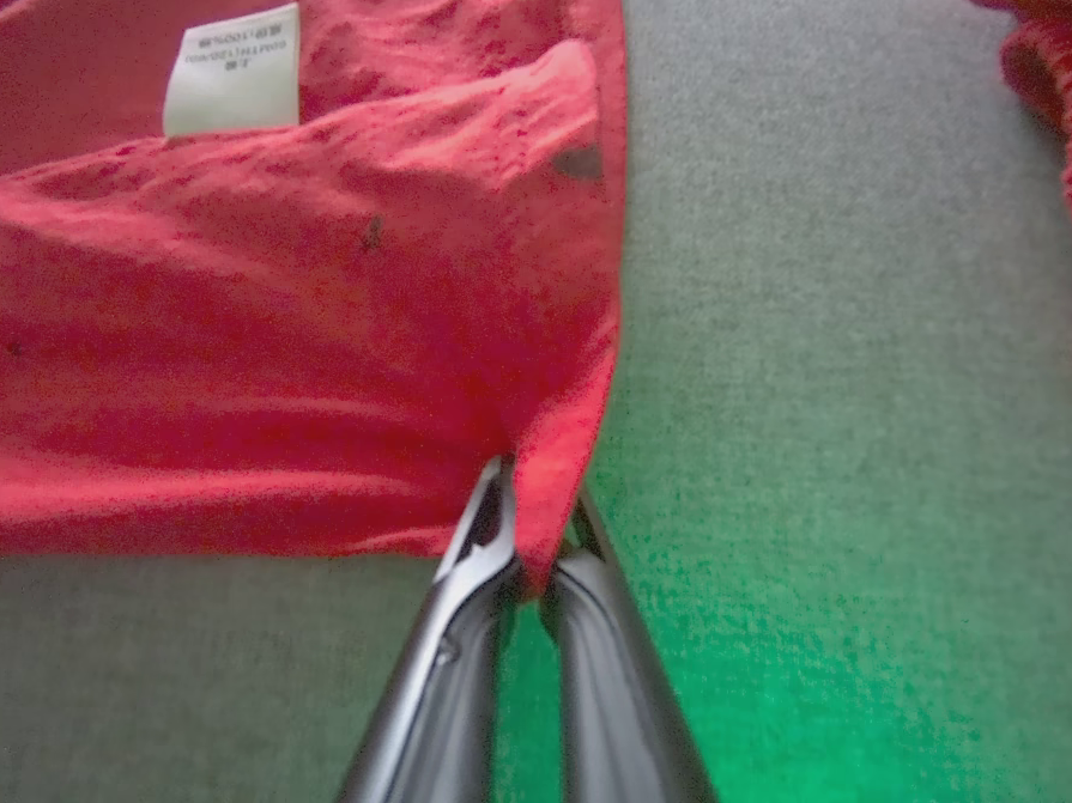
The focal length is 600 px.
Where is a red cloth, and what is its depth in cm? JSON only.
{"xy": [128, 340], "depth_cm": 11.0}
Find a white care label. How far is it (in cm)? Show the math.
Location: (240, 53)
Edges: (171, 75), (299, 63)
Apparent span = √((299 − 171)² + (75 − 63)²) = 129 px
Actual span ≈ 2.8 cm
Depth = focal length × actual span ÷ apparent span = 600 × 2.8 ÷ 129 = 13.0 cm
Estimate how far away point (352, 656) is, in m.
0.096
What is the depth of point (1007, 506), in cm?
9.6
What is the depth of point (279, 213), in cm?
11.0
